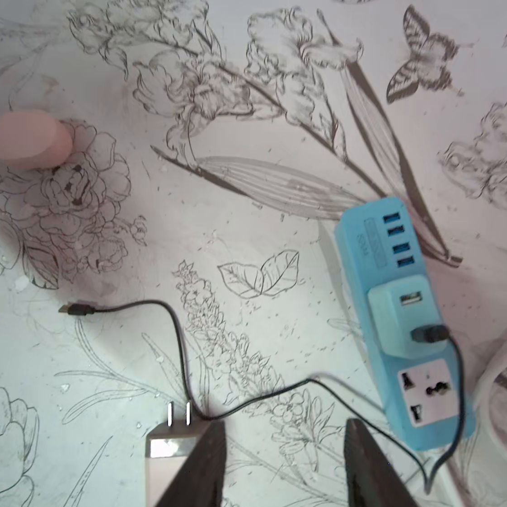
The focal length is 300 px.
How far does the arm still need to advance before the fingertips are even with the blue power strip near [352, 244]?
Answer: Something like 13.8 centimeters.
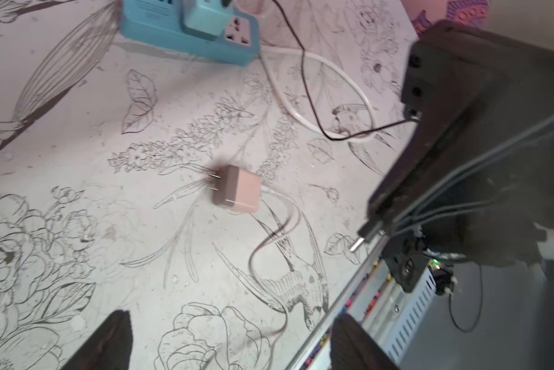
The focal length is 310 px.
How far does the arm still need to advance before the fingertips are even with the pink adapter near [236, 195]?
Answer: Something like 20.6 centimeters.
